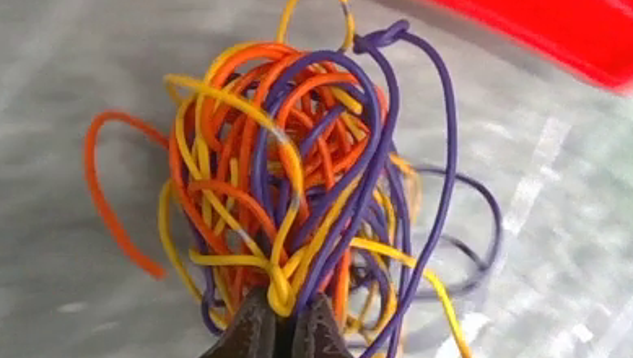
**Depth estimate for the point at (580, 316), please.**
About 30.9 cm from the camera.

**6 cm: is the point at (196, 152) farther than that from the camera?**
Yes

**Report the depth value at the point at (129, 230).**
It's about 17.3 cm away.

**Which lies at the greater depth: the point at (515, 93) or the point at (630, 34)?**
The point at (515, 93) is deeper.

